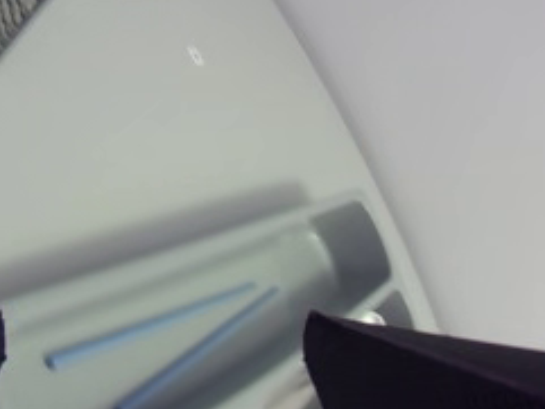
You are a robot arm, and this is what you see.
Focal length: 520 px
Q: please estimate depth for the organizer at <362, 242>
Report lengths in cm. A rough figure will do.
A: Maybe 45 cm.
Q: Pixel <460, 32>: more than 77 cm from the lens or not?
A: No
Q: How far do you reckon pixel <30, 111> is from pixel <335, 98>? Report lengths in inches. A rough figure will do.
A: Just about 19 in.
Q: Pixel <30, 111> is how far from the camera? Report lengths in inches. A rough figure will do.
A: Roughly 11 in from the viewpoint.
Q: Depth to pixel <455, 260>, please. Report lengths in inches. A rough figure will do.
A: That's 26 in.
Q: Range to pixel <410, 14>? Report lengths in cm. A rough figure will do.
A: 61 cm from the camera.
